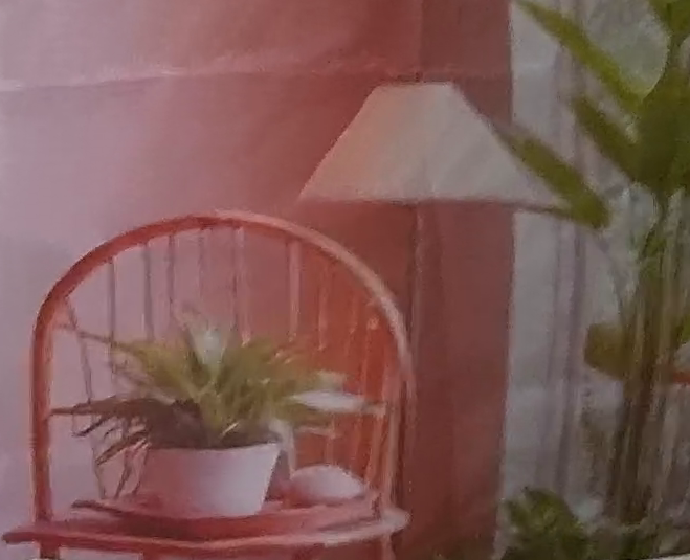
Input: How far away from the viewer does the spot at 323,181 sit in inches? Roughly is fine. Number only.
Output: 31
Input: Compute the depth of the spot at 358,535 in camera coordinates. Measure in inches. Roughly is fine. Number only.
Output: 34
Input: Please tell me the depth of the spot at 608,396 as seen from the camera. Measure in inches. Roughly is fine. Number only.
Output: 34
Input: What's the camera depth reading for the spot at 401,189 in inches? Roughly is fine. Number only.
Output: 31
